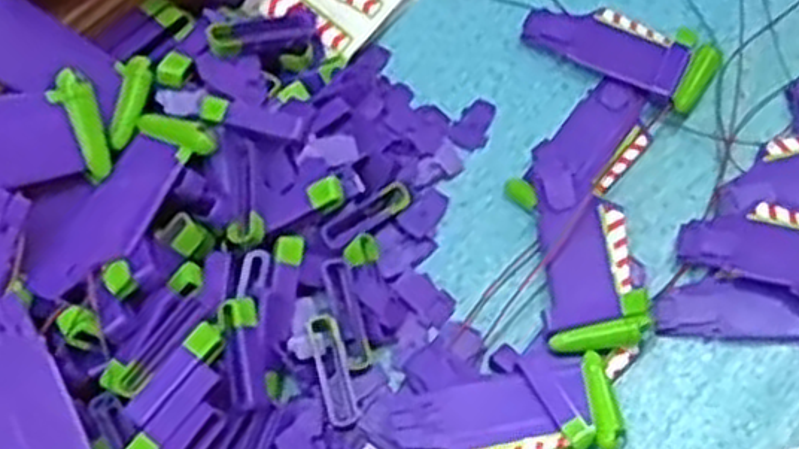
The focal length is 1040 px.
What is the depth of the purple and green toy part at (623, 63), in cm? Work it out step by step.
Opposite edges: (532, 10), (705, 90)
True span ≈ 9.1 cm
Span in pixels = √((705 − 532)² + (90 − 10)²) = 191 px
Depth = focal length × true span / span in pixels = 1040 × 9.1 / 191 = 49.5 cm
